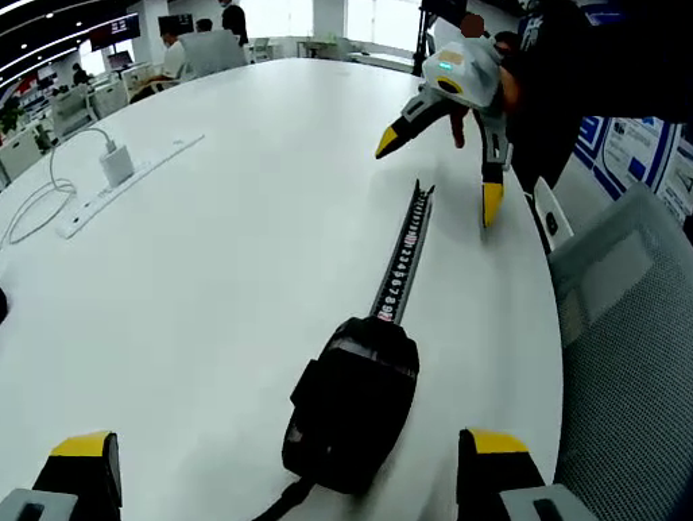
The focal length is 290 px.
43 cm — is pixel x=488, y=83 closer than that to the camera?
Yes.
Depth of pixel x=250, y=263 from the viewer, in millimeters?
Somewhere near 240 mm.
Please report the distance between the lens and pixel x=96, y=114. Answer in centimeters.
Around 190.2 cm.
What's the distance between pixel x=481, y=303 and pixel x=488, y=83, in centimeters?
Approximately 21.5 cm.
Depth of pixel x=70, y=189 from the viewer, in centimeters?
Roughly 31.5 cm from the viewpoint.
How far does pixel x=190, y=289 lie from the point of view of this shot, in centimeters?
Pixel x=190, y=289 sits about 21.3 cm away.
